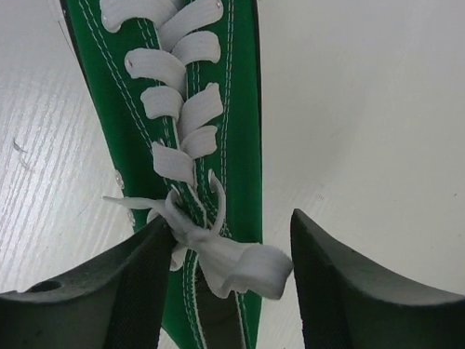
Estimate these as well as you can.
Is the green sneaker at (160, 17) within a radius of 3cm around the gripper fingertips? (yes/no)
no
